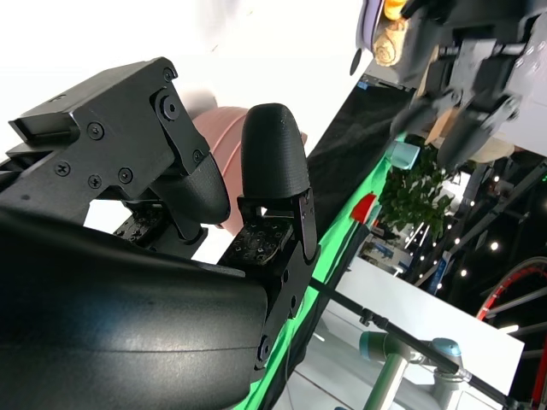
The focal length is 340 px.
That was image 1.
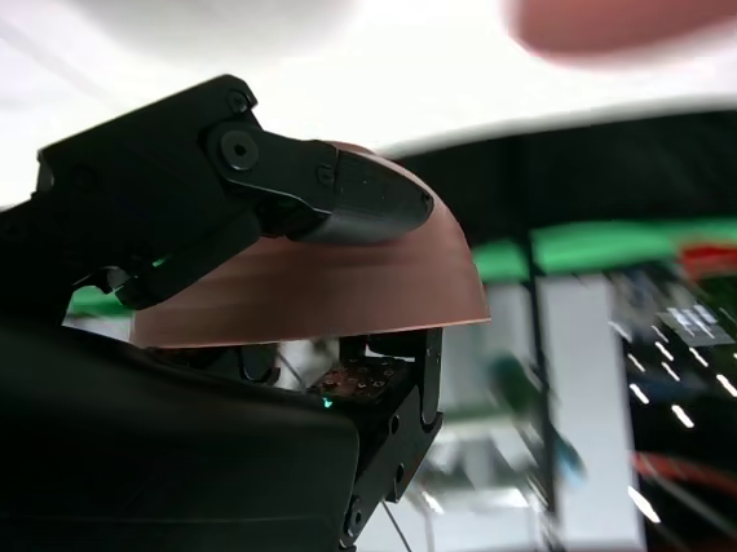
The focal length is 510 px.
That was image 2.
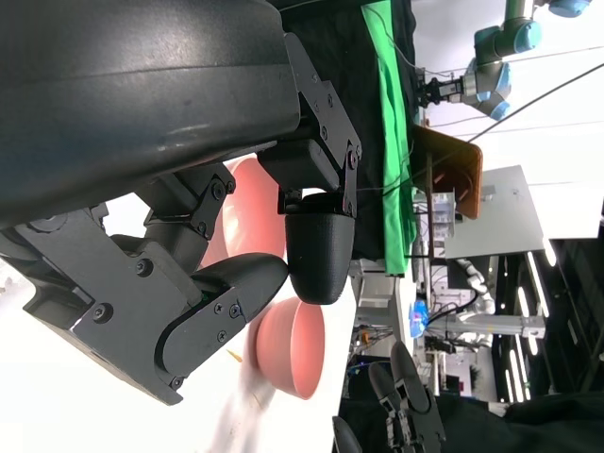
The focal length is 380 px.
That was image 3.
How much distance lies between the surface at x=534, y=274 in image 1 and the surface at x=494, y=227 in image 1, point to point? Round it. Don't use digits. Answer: Ninety-six centimetres.
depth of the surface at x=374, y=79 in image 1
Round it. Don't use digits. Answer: One hundred nine centimetres.
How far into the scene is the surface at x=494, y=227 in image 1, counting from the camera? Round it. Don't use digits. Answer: Four hundred forty-seven centimetres.
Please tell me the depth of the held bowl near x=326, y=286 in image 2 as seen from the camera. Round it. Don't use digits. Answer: Twelve centimetres.
